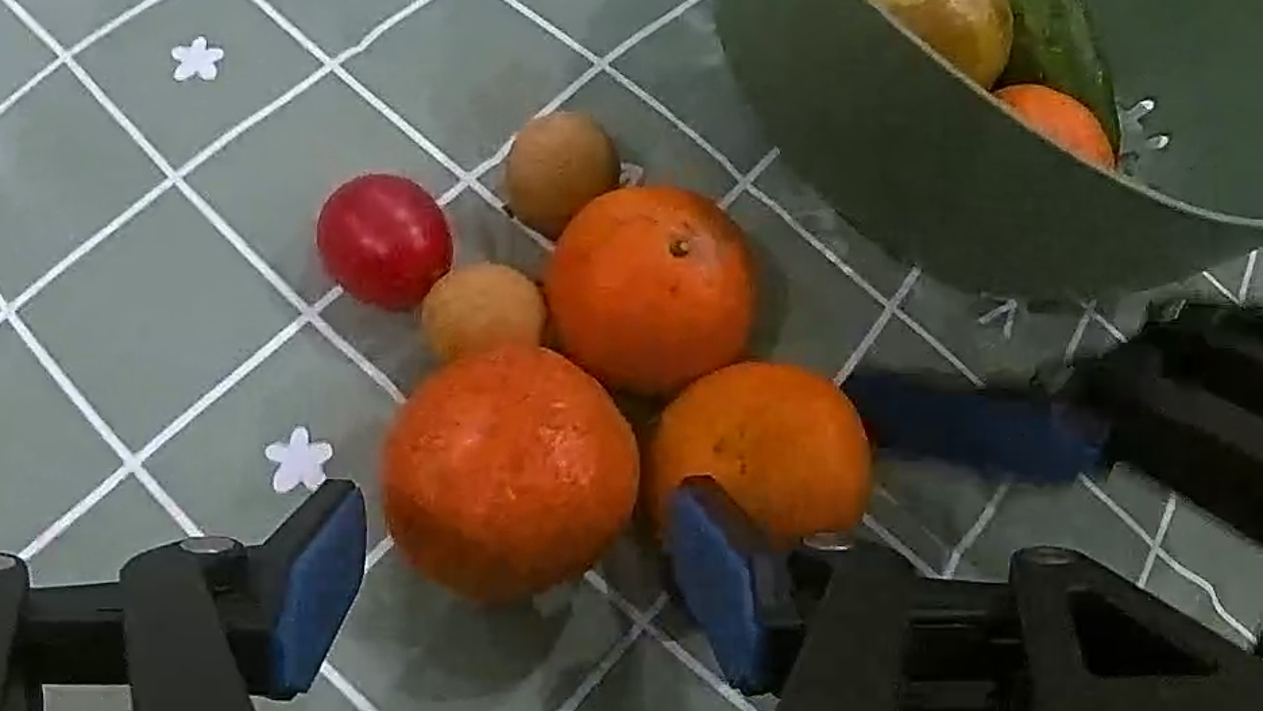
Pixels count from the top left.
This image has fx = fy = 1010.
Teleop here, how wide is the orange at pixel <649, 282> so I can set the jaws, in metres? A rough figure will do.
0.04 metres
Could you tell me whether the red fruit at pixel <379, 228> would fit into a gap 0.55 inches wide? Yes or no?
No
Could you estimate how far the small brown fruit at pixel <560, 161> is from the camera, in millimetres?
213 millimetres
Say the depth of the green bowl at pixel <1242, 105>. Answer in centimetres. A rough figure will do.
24 centimetres
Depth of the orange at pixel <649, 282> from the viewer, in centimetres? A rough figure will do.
19 centimetres
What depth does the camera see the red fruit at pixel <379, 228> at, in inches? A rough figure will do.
8 inches
